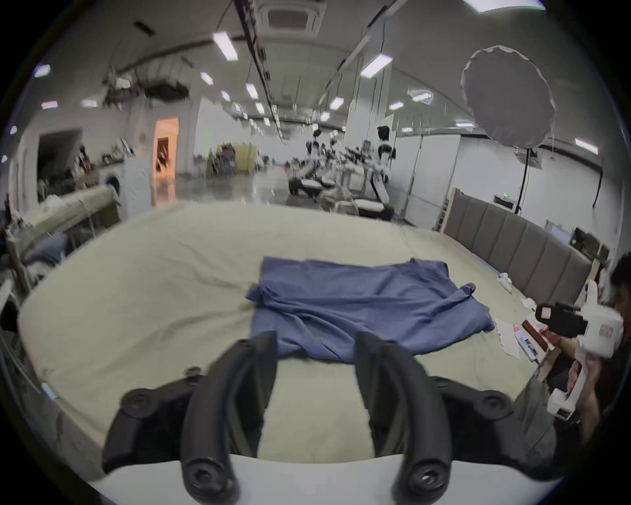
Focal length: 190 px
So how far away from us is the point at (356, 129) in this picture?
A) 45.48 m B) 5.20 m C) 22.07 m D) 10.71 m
B) 5.20 m
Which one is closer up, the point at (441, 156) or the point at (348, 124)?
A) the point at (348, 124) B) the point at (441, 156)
B) the point at (441, 156)
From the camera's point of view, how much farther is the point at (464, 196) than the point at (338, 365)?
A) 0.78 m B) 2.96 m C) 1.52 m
A) 0.78 m
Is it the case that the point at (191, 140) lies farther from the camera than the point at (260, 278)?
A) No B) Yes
B) Yes
